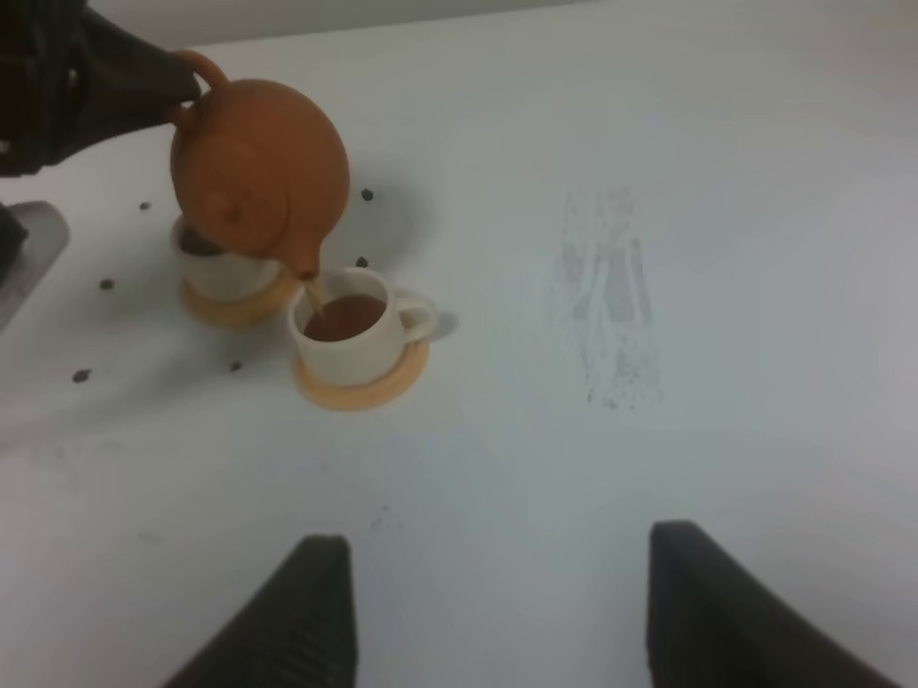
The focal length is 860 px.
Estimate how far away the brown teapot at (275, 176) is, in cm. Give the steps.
True span: about 7.7 cm
Edge pixels: (174, 135), (345, 204)
Span in the image = sqrt((345 - 174)^2 + (204 - 135)^2) = 184 px
Distance from the camera = focal length * true span / span in the image = 860 * 7.7 / 184 = 36.0 cm
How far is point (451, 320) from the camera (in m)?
0.479
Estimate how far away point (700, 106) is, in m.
0.575
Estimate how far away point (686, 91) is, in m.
0.588
